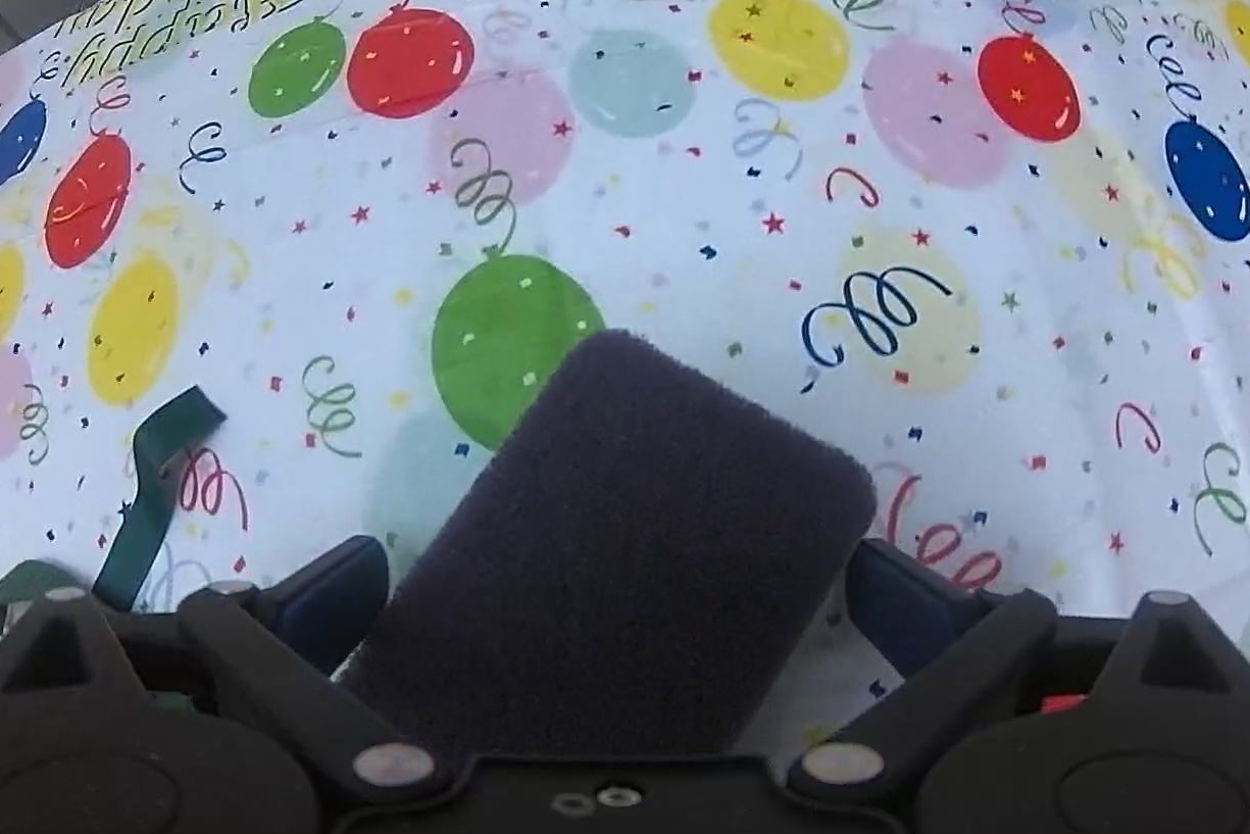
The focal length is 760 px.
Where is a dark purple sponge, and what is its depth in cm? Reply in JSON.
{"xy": [629, 574], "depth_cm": 12.3}
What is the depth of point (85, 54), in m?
0.246
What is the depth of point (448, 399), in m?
0.185
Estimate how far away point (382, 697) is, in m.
0.116
